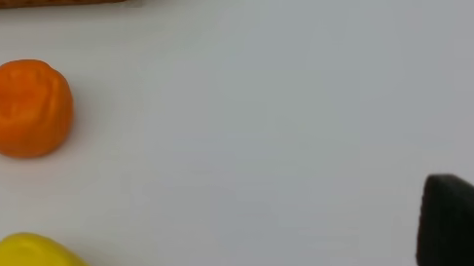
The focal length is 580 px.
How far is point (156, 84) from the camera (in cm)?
49.1
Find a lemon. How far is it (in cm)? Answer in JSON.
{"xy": [27, 259], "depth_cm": 34.7}
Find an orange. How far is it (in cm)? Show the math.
Pixel: (22, 103)
Edges: (21, 60), (21, 157)
Size in the image = 157 - 60 = 97 px
Real size ≈ 7.3 cm
Distance from the camera = focal length * real size / size in the image = 580 * 7.3 / 97 = 43.6 cm
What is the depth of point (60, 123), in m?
0.435
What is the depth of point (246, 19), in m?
0.537
